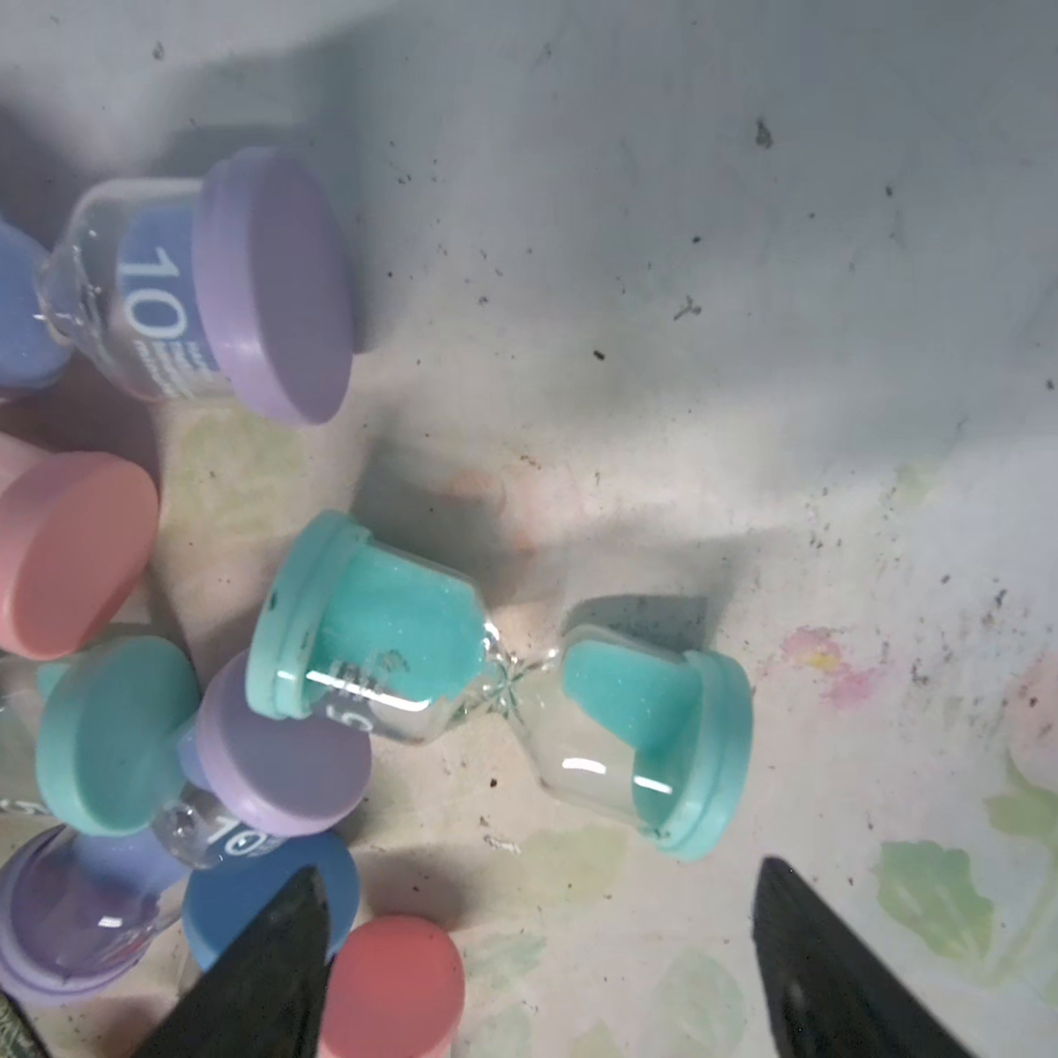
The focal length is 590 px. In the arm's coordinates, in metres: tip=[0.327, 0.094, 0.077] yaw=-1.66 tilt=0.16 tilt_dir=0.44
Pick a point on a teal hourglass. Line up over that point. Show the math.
Teal hourglass: at (496, 687)
Where the gripper would land: (545, 657)
Offset right in the picture ≈ -0.013 m
Offset up in the picture ≈ -0.009 m
Picture right, in the arm's axes = (cos(yaw), sin(yaw)) = (cos(-1.66), sin(-1.66)) = (-0.089, -0.996)
Picture up, in the arm's axes = (-sin(yaw), cos(yaw)) = (0.996, -0.089)
Move = offset right × picture right + offset up × picture up = -0.013 × (-0.089, -0.996) + (-0.009) × (0.996, -0.089) = (-0.008, 0.014) m
Goal = tip + move = (0.327, 0.094) + (-0.008, 0.014) = (0.319, 0.108) m
Length of the move = √((-0.008)² + 0.014²) = 0.016 m
Lined up before the move (within 0.02 m)? 0.016 < 0.02, so yes
